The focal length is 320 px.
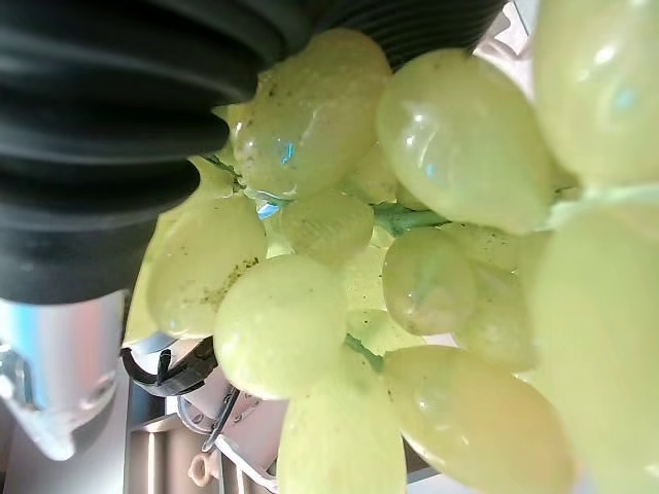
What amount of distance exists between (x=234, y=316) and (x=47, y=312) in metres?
0.035

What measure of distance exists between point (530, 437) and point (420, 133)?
66 mm

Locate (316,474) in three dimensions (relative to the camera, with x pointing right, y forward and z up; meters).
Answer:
(0.001, 0.074, -0.048)

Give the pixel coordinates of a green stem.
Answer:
[411,219]

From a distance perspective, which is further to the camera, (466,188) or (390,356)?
(390,356)

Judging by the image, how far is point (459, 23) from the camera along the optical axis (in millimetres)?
70

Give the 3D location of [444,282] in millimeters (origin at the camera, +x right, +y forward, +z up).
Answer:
(30, 75, -4)

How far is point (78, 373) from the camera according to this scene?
7.6 centimetres

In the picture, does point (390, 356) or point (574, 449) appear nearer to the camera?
point (574, 449)

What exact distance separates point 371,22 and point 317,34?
0.47 inches

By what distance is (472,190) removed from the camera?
0.063 meters

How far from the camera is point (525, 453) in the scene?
0.067m

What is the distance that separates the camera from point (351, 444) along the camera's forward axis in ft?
0.245

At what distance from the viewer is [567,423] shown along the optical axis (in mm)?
65

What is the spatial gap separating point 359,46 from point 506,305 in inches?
2.44

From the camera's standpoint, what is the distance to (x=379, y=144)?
0.074 m

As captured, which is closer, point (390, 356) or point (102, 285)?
point (102, 285)

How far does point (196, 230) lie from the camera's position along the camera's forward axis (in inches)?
2.97
